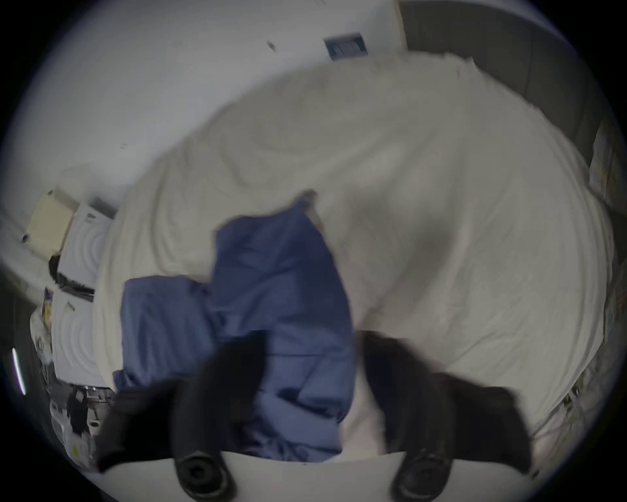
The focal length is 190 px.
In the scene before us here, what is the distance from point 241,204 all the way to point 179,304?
7.23 inches

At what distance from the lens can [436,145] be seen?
179 mm

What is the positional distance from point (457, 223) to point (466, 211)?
0.065 ft

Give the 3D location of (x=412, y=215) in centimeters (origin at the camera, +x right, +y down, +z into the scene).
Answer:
(10.0, -3.6, 16.8)

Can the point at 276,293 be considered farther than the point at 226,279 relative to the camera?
No

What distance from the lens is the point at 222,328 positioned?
0.193 meters

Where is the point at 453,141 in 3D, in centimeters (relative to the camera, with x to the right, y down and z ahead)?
(18.6, -14.5, 17.1)

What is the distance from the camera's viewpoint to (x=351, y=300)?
0.164m

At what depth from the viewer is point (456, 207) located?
151 mm

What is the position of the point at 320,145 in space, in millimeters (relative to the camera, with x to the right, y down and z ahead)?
(11, -157, 248)

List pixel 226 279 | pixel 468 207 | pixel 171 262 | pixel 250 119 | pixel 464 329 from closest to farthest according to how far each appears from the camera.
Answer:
1. pixel 464 329
2. pixel 468 207
3. pixel 226 279
4. pixel 171 262
5. pixel 250 119

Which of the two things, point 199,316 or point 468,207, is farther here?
point 199,316

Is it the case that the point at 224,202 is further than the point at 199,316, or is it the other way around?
the point at 224,202

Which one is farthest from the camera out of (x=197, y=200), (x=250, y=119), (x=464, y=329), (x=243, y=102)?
(x=243, y=102)

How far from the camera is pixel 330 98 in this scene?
301 mm

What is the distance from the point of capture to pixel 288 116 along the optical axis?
321 millimetres

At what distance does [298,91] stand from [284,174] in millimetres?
342

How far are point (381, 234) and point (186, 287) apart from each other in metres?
0.273

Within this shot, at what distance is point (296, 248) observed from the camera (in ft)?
0.617

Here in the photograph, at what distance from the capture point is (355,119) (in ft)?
0.813

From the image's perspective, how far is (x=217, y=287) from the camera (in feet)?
0.649

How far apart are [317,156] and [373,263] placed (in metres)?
0.171

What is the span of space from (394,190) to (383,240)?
0.061 m
